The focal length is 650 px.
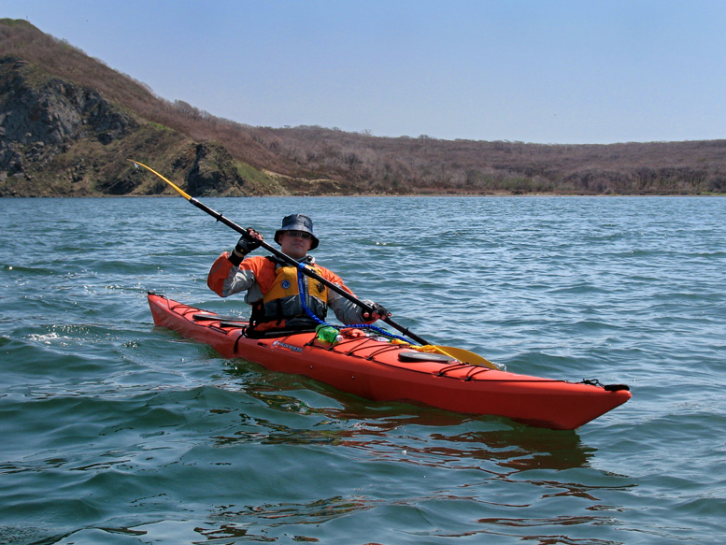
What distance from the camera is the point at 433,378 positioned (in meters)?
5.04

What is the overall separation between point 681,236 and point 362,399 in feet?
62.6

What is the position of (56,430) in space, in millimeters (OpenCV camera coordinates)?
(-2126, 1096, 4548)

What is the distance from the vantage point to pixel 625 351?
6935mm

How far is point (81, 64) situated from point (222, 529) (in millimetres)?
83723

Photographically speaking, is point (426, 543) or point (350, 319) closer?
point (426, 543)

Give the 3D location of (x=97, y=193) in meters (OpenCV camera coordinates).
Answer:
(-22.82, -6.83, 56.36)

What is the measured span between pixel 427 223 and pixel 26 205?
27793 millimetres

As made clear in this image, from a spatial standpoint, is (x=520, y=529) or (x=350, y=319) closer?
(x=520, y=529)

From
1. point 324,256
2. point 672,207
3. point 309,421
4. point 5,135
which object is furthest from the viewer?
point 5,135

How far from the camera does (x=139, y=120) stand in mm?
64235

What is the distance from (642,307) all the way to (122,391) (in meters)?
7.07

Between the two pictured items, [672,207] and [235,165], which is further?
[235,165]

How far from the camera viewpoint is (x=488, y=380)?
483cm

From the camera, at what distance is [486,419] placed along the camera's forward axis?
4799 millimetres

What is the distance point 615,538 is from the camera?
3.18m

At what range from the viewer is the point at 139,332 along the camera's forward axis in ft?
25.6

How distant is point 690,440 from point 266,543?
3.12 m

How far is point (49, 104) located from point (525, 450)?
65839mm

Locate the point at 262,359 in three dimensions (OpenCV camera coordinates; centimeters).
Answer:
(-96, 83, 626)

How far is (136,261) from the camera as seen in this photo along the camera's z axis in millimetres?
13815

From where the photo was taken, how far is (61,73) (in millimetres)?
65941

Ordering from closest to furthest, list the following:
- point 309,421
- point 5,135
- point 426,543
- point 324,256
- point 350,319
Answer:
1. point 426,543
2. point 309,421
3. point 350,319
4. point 324,256
5. point 5,135
